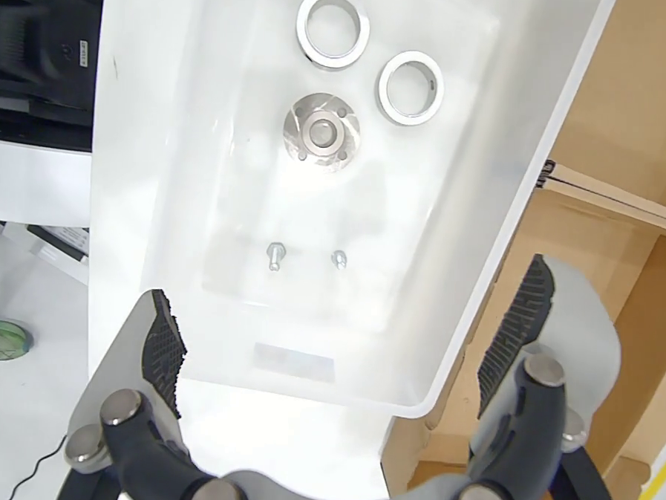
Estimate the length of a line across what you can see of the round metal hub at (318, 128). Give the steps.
Physical span ≈ 5.5 cm
Opposite edges: (285, 118), (360, 141)
Span in the image = sqrt((360 - 285)^2 + (141 - 118)^2) = 78 px
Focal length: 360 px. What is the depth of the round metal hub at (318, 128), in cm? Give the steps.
Depth = focal length * physical span / span in the image = 360 * 5.5 / 78 = 25.4 cm
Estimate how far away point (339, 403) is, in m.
0.24
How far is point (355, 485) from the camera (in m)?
0.39
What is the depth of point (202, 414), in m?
0.34
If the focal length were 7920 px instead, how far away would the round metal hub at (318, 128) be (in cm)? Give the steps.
Depth = focal length * physical span / span in the image = 7920 * 5.5 / 78 = 558.5 cm
